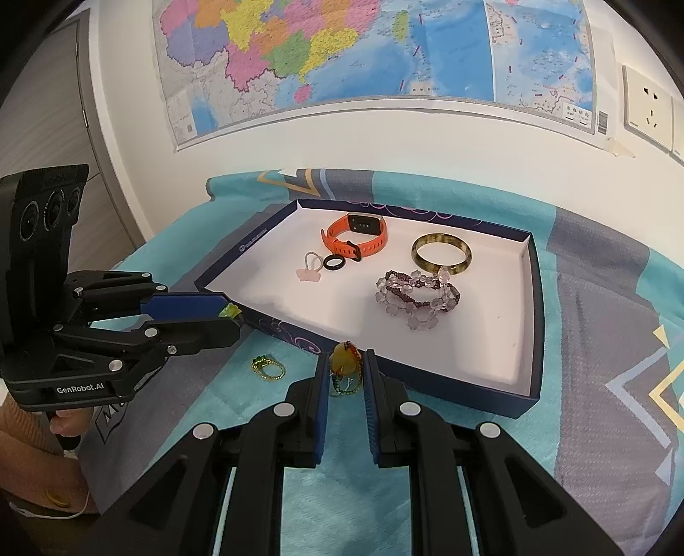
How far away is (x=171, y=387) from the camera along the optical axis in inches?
7.11

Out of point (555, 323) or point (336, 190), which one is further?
point (336, 190)

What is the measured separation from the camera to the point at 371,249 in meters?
0.260

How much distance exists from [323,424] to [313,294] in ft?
0.539

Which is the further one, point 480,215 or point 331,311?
point 480,215

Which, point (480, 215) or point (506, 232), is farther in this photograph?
point (480, 215)

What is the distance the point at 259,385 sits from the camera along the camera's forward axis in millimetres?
178

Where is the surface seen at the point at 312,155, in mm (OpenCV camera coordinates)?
(-53, -231, 388)

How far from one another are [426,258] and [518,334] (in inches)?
4.65

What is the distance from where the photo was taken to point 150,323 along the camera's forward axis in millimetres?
106

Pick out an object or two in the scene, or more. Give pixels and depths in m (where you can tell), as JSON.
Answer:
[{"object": "amber pendant", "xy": [342, 365], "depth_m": 0.121}, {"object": "wall map", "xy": [342, 51]}, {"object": "dark blue tray", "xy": [532, 325], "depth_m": 0.159}]

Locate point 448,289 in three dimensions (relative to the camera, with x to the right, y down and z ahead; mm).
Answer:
(87, -4, 207)

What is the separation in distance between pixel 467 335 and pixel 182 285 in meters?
0.318

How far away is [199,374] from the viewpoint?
7.47 inches

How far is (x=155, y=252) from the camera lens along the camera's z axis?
0.373 metres

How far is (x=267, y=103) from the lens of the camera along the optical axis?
0.352 metres

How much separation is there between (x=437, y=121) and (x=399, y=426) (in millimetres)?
333

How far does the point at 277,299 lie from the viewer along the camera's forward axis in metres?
0.239
